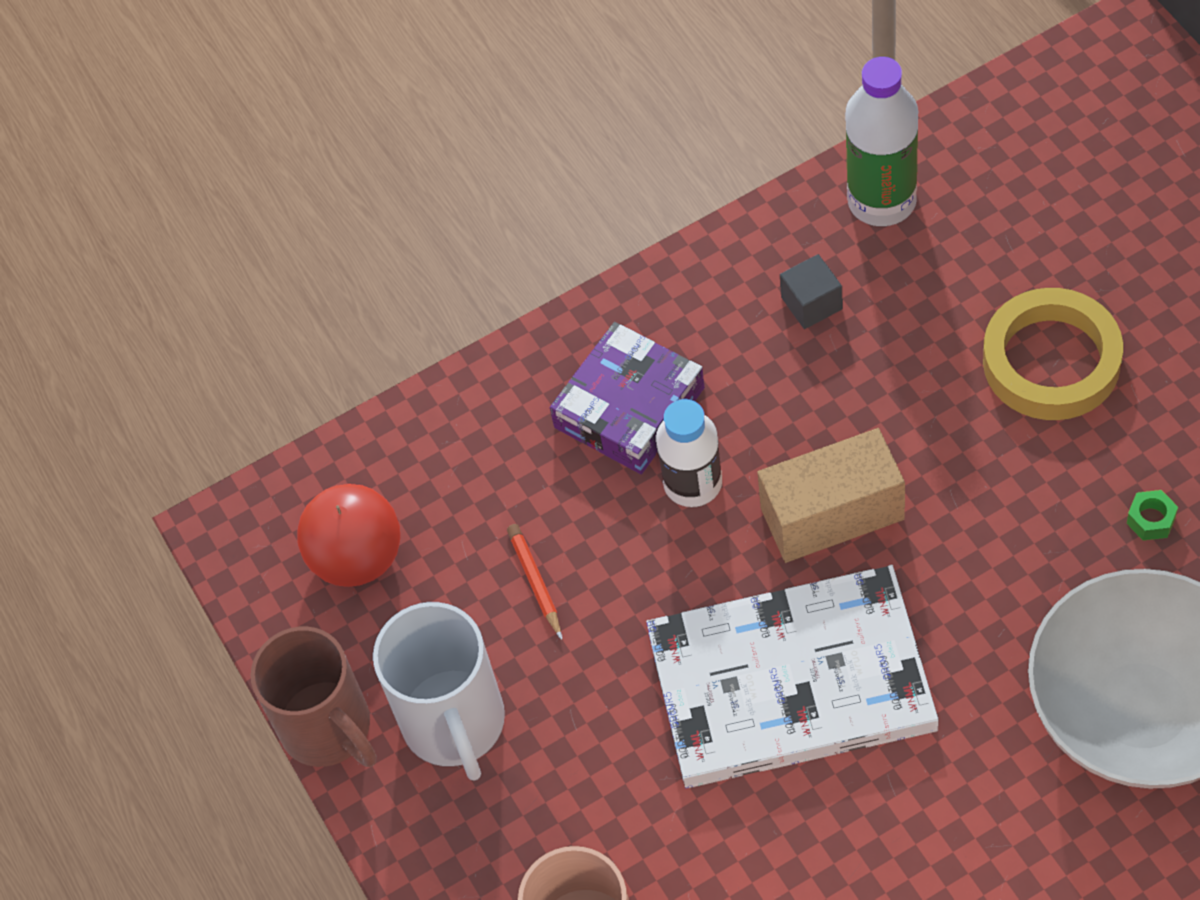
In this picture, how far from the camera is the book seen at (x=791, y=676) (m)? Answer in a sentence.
The book seen at (x=791, y=676) appears at a camera distance of 1.84 m.

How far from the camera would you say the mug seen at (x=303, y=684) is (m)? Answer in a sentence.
The distance from the camera to the mug seen at (x=303, y=684) is 1.89 m.

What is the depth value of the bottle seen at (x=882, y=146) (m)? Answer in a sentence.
The bottle seen at (x=882, y=146) lies at roughly 1.96 m from the camera.

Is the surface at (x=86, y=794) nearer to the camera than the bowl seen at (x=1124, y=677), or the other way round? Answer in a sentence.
In the depth comparison of the bowl seen at (x=1124, y=677) and the surface at (x=86, y=794), the closer one is the bowl seen at (x=1124, y=677).

